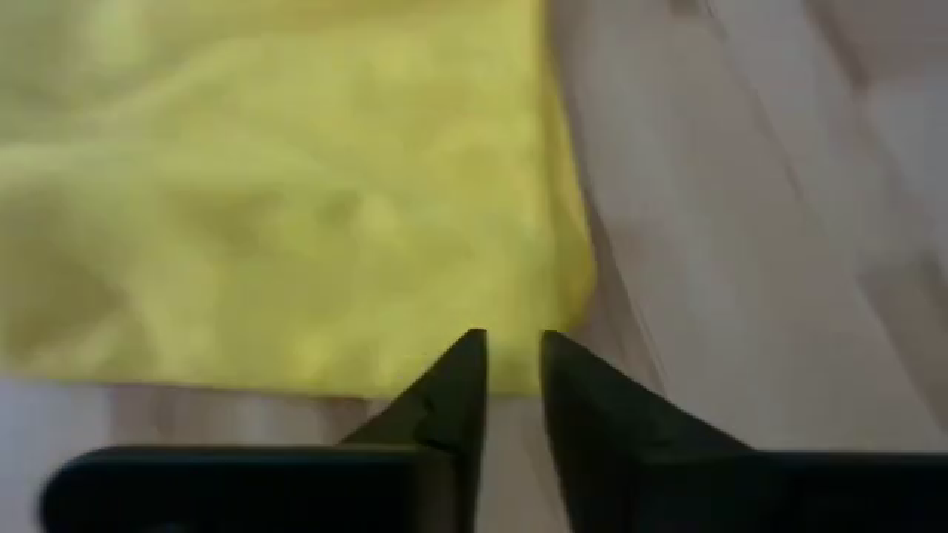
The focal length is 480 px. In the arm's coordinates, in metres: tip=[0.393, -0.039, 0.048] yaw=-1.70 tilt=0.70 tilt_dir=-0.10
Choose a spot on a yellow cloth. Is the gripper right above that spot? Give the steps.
Yellow cloth: pixel (291, 206)
Spot straight below the gripper: (512, 385)
Error right in the picture ≈ -0.078 m
Error up in the picture ≈ 0.062 m
Picture right, in the arm's axes = (cos(yaw), sin(yaw)) = (cos(-1.70), sin(-1.70)) = (-0.129, -0.992)
Picture up, in the arm's axes = (-sin(yaw), cos(yaw)) = (0.992, -0.129)
Move = error right × picture right + error up × picture up = -0.078 × (-0.129, -0.992) + 0.062 × (0.992, -0.129) = (0.072, 0.069) m
Target = tip + move = (0.393, -0.039) + (0.072, 0.069) = (0.465, 0.030) m
Distance to move = √(0.072² + 0.069²) = 0.100 m
Lined up (within 0.02 m)? 0.100 ≥ 0.02, so no
